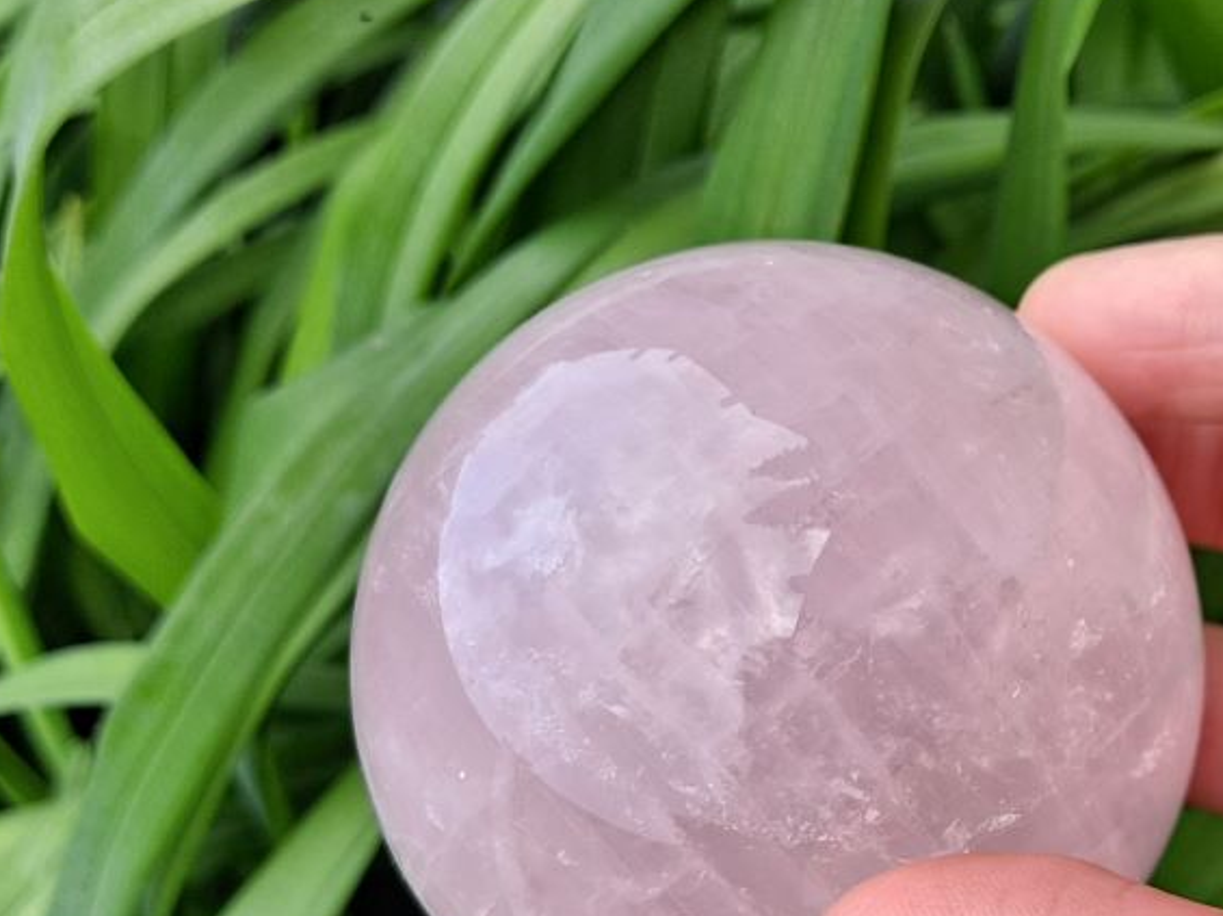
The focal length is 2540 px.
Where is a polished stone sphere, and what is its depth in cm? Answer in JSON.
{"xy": [760, 646], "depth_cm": 19.5}
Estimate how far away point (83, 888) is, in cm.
24.3
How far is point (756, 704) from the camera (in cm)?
19.5
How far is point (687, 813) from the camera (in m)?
0.197
